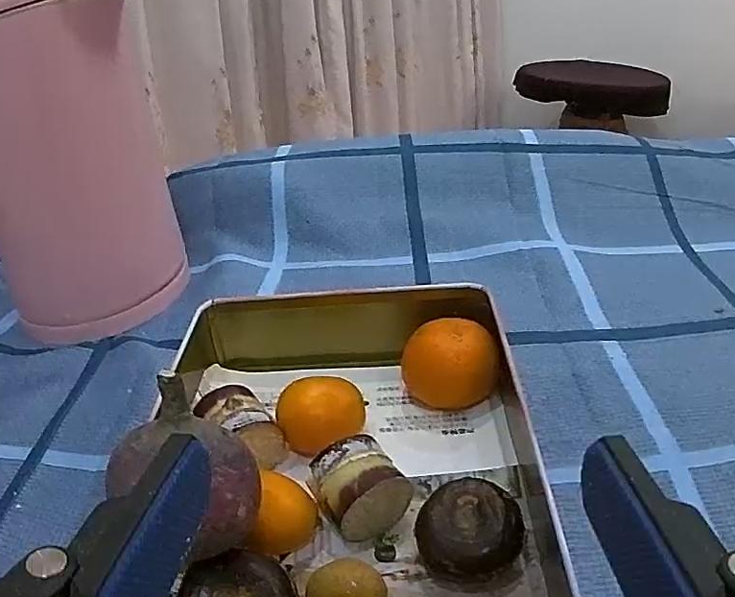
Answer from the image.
How far away does the stem at [173, 396] sit from the point where this was shot?
a) 71.7 centimeters b) 35.4 centimeters c) 8.6 centimeters d) 17.5 centimeters
-> d
How far off is the stem at [173, 396] from the pink kettle at [71, 154]?
a) 21.5 centimeters b) 12.8 centimeters c) 61.0 centimeters d) 36.2 centimeters
-> a
Give the 3D distance separating pixel [197, 503] and pixel [214, 209].
a) 69.6 centimeters b) 38.5 centimeters
-> b
In this picture, how far from the camera is pixel [382, 248]?
a) 43.4 centimeters b) 24.4 centimeters
-> a
is pixel [403, 392] further away than 50 centimeters from cam
a) No b) Yes
-> a
Camera distance of pixel [197, 503]?
a) 10.7 centimeters b) 6.6 centimeters
-> a
Camera-wise, the pink kettle at [71, 154] or pixel [730, 489], which is closer?
a) pixel [730, 489] b) the pink kettle at [71, 154]
-> a
How far off is pixel [214, 209] from whoever took this picture?
a) 80.9 centimeters b) 15.3 centimeters c) 26.6 centimeters d) 46.4 centimeters
-> d
